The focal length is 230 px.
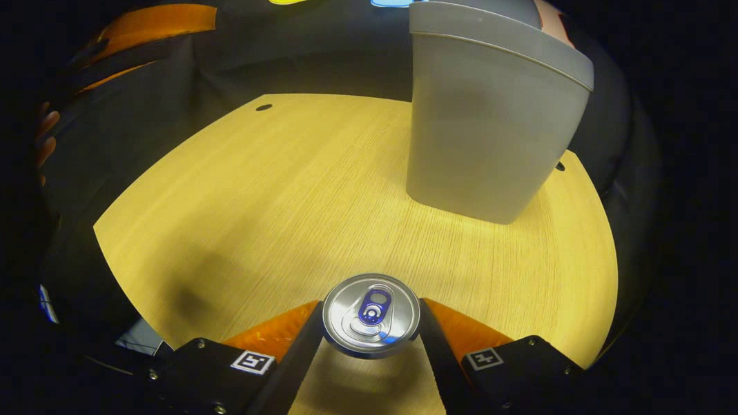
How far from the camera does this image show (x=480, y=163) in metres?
0.222

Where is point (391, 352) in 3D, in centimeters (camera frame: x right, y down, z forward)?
(1.3, 9.9, 10.4)

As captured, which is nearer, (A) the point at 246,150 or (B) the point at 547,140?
(B) the point at 547,140

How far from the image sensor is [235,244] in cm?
24.2

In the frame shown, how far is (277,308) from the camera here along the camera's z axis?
192 mm

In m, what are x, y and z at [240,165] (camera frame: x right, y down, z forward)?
(-0.239, -0.090, 0.353)

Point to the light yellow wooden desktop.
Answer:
(279, 190)

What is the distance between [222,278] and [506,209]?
14.72 inches

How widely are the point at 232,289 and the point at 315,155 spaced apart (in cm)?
27.5

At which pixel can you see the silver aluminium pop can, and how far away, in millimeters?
(371,315), 118 millimeters

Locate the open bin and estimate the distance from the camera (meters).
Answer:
(487,115), 0.174 meters

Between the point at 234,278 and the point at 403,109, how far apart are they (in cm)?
55.3

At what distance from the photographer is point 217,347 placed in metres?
0.060

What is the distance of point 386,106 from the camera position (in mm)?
530

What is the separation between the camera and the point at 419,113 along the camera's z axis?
0.209 meters

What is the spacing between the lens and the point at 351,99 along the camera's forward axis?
1.865 ft

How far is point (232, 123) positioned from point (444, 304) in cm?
67.3

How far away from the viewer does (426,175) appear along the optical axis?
26.5 centimetres

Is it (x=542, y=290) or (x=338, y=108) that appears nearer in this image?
(x=542, y=290)

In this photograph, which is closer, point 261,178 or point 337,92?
point 261,178
